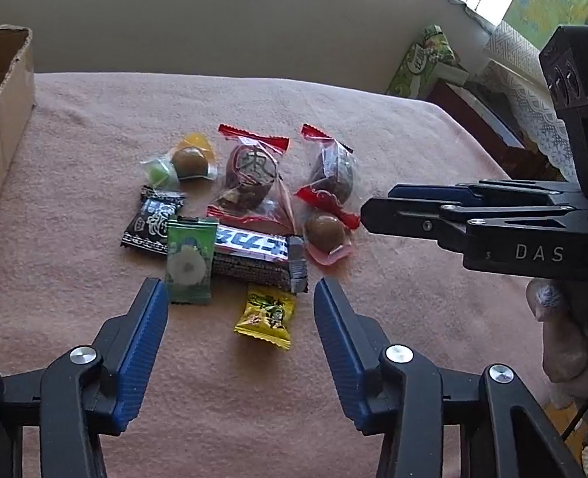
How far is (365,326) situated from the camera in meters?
0.10

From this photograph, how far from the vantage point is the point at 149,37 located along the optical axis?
0.61m

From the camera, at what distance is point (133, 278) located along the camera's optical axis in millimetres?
174

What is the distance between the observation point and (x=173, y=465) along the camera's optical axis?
0.12 m

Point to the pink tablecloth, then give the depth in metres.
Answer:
(248, 447), 0.141 metres

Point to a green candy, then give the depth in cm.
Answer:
(189, 261), 17.3 cm

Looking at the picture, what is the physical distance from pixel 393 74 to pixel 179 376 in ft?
3.55

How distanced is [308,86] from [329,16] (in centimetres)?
51.8

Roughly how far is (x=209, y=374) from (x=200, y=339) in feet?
0.06

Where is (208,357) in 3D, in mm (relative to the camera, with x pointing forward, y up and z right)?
(162, -58, -39)

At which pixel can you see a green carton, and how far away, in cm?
(423, 62), 90.8 cm

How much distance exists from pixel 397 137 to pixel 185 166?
25.8cm

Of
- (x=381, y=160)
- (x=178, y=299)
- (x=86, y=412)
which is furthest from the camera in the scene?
(x=381, y=160)

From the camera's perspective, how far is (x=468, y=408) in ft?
0.24

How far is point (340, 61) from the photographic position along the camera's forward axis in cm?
87.6

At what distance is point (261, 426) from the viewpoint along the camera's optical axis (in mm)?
150

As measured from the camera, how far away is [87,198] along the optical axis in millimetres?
190

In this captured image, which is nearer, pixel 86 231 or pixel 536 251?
pixel 536 251

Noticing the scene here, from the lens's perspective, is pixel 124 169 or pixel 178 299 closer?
pixel 178 299

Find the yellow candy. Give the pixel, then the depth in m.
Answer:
(265,317), 0.177 m

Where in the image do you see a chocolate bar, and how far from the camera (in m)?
[254,252], 0.191 m

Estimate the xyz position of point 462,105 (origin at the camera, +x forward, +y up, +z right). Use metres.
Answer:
(0.880, 0.352, 0.486)
